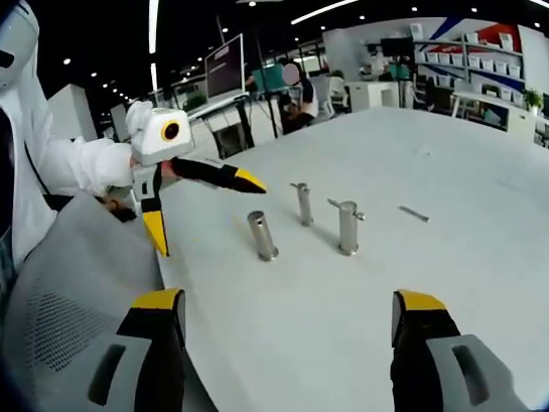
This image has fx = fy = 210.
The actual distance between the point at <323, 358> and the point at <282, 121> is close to 252.8 centimetres.
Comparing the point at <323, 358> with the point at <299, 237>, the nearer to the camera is the point at <323, 358>.
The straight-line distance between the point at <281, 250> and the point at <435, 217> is 23.1 centimetres.
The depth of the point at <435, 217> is 24.8 centimetres.
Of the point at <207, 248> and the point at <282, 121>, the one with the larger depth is the point at <282, 121>.
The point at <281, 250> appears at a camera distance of 27.6 centimetres.
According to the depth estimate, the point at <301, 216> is 30.4 centimetres from the camera.
